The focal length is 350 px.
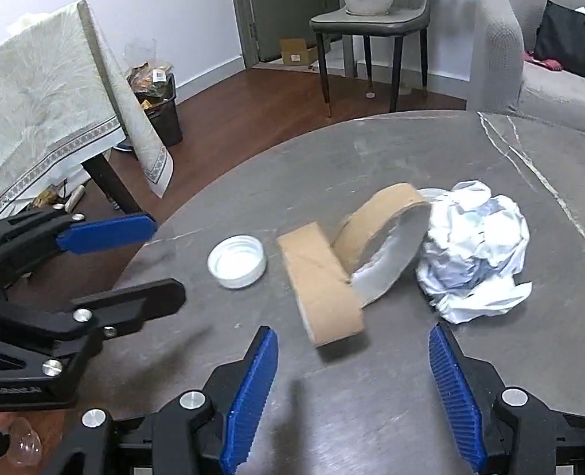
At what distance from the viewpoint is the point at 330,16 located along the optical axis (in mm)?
1212

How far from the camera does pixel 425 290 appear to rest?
0.154 m

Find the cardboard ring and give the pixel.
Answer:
(322, 291)

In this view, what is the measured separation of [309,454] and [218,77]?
93.48 inches

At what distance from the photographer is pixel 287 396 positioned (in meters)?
0.139

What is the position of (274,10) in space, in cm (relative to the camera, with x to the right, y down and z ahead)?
(-19.0, -157.3, 208.9)

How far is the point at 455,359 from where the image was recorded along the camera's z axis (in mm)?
89

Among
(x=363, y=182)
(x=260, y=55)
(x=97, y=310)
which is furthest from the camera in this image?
(x=260, y=55)

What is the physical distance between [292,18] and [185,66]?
87.0 centimetres

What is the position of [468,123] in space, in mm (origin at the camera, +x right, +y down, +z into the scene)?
(153, -103, 273)

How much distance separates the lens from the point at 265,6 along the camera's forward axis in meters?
2.038

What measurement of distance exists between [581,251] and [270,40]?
2516mm

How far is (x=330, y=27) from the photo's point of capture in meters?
1.160

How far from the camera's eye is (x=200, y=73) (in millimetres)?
2039

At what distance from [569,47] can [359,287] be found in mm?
1183

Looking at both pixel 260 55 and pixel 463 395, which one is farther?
pixel 260 55

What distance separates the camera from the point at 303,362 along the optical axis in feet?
0.491

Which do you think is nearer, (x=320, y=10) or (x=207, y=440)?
(x=207, y=440)
